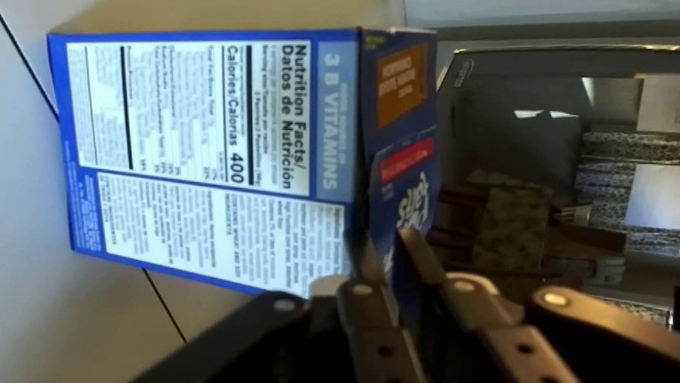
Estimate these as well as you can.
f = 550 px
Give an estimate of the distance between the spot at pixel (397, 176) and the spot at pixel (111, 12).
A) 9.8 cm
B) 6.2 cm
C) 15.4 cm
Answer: C
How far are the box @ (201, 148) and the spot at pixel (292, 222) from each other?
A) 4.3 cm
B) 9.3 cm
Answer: A
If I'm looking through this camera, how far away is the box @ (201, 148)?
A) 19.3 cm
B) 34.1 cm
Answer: A
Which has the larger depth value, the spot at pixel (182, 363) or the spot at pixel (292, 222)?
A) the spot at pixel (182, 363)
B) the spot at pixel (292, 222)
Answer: B
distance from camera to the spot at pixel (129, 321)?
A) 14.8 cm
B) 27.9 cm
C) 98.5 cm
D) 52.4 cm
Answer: B
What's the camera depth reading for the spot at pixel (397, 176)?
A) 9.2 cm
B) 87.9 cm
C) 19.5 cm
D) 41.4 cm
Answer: C
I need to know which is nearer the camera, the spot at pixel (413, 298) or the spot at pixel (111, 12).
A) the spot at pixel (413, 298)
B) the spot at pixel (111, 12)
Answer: A
